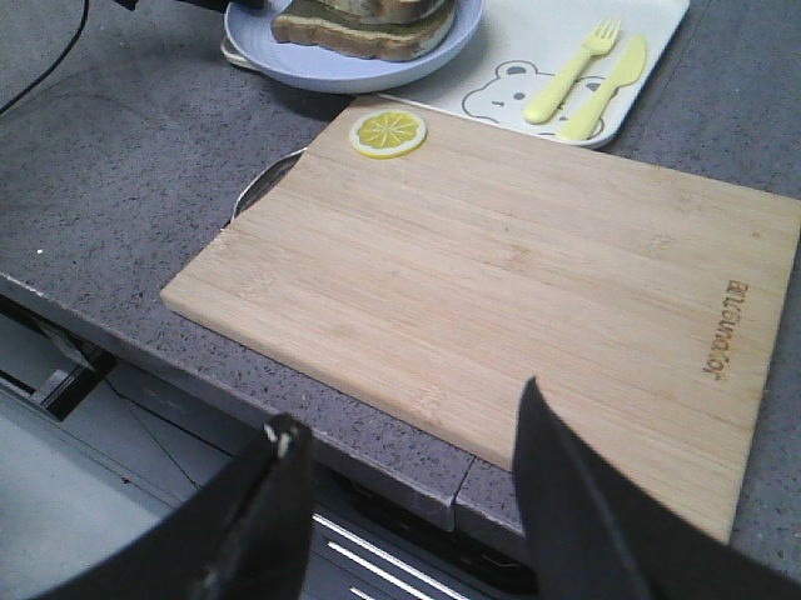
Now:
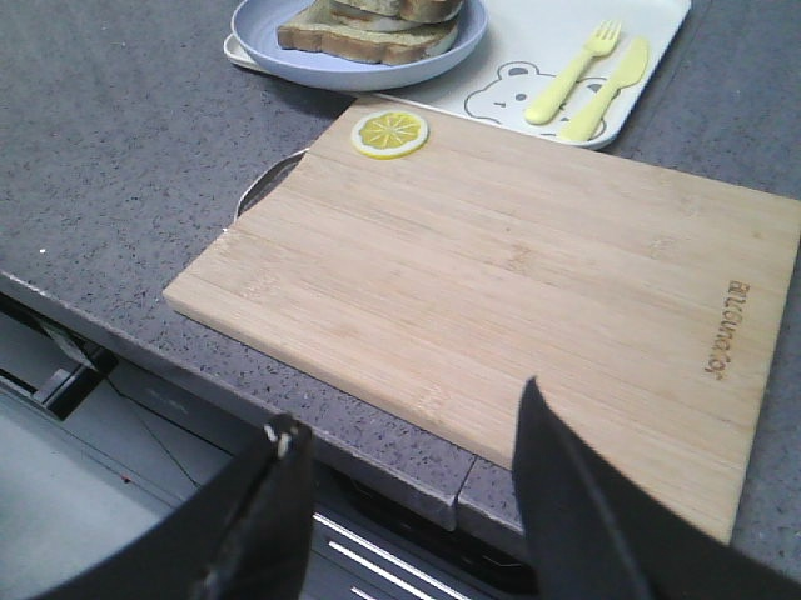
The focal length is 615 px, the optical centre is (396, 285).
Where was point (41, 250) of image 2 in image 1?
[39, 251]
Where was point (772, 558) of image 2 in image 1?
[771, 558]
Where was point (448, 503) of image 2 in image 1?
[446, 503]
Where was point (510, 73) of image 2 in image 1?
[508, 72]
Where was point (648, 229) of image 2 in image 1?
[647, 228]
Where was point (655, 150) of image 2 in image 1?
[653, 149]
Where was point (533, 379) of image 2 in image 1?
[533, 379]
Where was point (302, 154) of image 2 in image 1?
[300, 154]
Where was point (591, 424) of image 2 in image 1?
[589, 424]
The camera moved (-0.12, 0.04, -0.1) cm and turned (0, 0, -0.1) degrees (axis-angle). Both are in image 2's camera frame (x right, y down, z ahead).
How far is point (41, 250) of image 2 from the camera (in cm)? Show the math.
Same point in image 1: (39, 251)
Lens distortion: small
Corrected for the turn = (39, 251) rotated by (0, 0, 0.1) degrees = (39, 250)
Parallax in x = 39 − 41 = -2 px, too small to triangulate
Depth by eye ≈ 44.2 cm
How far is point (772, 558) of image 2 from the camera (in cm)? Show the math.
Same point in image 1: (771, 558)
Lens distortion: small
Corrected for the turn = (771, 558) rotated by (0, 0, 0.1) degrees = (771, 559)
Parallax in x = 771 − 772 = -1 px, too small to triangulate
Depth by eye ≈ 27.2 cm
